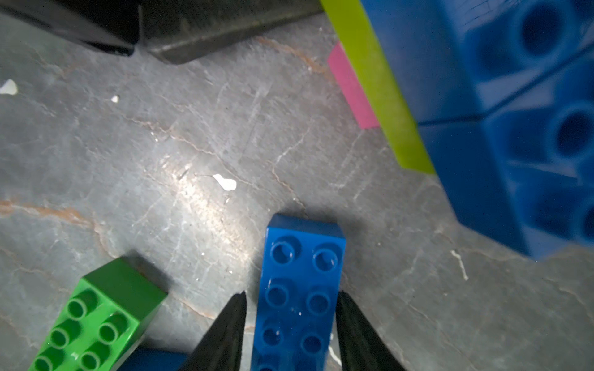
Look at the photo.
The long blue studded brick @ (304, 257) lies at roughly 80 millimetres from the camera.
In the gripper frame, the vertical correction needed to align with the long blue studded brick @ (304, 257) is 29 millimetres up.
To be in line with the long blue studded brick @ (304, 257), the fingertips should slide 4 millimetres to the right.
